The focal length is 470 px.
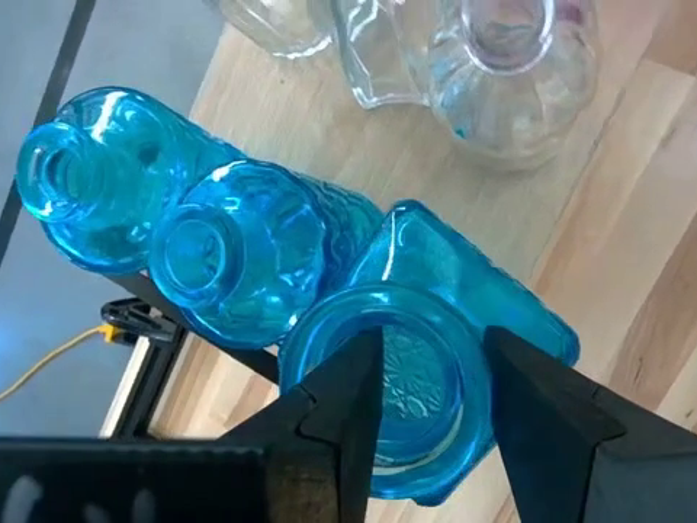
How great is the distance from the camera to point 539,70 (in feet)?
0.481

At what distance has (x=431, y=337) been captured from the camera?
0.328 feet

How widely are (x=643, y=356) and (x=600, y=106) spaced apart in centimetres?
18.1

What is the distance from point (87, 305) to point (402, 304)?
1705 mm

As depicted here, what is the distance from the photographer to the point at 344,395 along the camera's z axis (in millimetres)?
71

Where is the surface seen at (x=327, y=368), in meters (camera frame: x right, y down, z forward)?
(-0.003, 0.018, 0.082)

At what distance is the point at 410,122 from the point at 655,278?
21.9 cm

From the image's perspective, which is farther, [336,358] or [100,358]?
[100,358]

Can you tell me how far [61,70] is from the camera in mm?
1602

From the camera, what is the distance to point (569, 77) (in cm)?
15.4

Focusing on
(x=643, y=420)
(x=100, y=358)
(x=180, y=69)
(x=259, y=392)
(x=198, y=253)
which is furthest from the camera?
(x=100, y=358)

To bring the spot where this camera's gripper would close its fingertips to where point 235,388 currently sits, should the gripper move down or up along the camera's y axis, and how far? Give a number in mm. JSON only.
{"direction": "down", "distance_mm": 93}

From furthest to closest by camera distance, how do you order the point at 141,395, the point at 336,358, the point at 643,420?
the point at 141,395 > the point at 336,358 > the point at 643,420

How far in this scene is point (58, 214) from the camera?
0.554 feet

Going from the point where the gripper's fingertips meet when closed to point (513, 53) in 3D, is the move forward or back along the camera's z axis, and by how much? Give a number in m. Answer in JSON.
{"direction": "forward", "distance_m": 0.035}

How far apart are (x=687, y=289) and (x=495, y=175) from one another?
201 millimetres

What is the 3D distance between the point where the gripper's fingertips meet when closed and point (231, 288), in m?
0.064

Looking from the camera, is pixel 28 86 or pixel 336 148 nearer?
pixel 336 148

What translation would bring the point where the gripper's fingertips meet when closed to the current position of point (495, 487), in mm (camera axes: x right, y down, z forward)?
(92, 154, 241)

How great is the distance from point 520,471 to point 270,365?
0.147 m

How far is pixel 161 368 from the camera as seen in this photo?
446 mm

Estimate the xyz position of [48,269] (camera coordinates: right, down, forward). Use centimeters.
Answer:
(-97.6, 2.7, 163.5)

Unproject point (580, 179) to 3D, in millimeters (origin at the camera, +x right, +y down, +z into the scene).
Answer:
(168, -60, 325)

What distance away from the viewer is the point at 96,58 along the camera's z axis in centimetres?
155.5

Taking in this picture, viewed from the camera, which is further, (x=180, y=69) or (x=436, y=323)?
(x=180, y=69)

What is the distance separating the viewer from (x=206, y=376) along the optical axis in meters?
0.439

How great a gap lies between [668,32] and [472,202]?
0.753 feet
